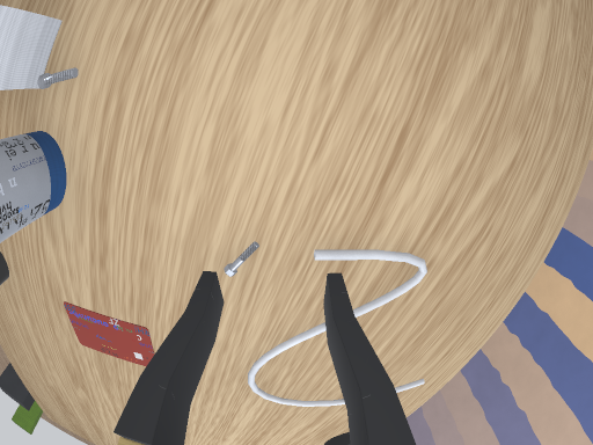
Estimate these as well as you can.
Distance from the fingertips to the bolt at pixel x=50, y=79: 7 inches.
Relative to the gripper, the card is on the left.
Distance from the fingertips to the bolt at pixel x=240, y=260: 1 inch.
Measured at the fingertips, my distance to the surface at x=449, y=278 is 5 inches.
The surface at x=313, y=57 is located 4 inches from the end effector's fingertips.
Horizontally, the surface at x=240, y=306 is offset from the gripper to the left.
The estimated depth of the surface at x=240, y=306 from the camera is 6 inches.
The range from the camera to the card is 7 inches.
